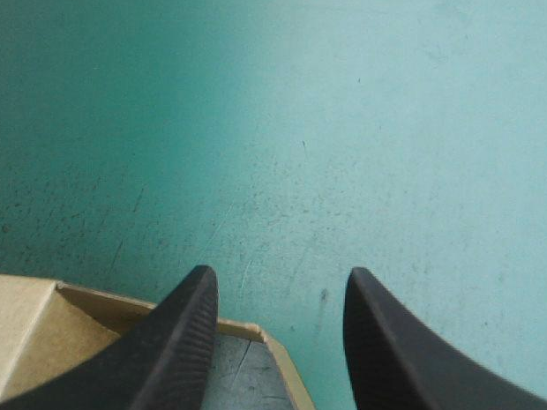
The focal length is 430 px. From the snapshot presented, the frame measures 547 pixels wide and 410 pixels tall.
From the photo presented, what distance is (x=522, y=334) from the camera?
36.1 cm

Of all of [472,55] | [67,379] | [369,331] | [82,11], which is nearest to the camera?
[67,379]

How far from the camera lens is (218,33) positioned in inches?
18.52

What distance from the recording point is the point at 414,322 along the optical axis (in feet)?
0.299

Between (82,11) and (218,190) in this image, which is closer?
(218,190)

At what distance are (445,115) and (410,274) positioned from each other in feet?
0.520

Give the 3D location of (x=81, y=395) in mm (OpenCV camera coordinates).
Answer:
(-28, 28, 66)

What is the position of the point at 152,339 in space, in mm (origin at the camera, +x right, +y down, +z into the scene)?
(-23, 25, 85)

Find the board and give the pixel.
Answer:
(29, 328)

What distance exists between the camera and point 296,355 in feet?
1.223

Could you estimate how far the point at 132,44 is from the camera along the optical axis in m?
0.477

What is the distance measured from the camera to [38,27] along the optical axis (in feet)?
1.620

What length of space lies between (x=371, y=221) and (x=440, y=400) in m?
0.339

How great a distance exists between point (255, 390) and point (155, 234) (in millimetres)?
163

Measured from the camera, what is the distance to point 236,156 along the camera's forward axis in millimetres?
429

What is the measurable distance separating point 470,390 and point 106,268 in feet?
1.279

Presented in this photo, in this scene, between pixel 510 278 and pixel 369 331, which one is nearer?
pixel 369 331

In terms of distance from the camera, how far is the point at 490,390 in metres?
0.068
